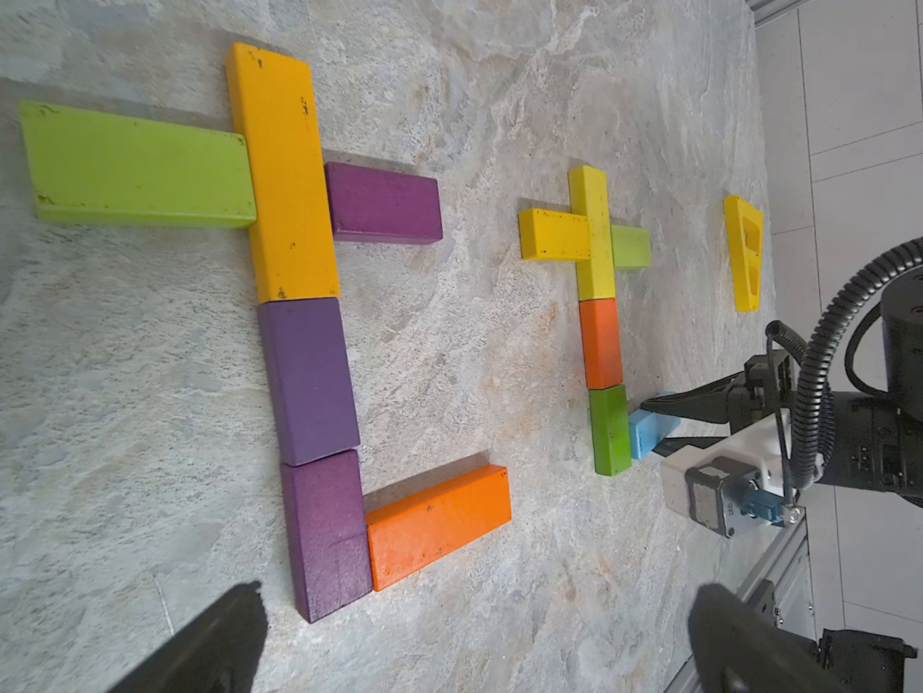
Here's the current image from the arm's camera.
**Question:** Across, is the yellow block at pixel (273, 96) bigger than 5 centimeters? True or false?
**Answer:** False

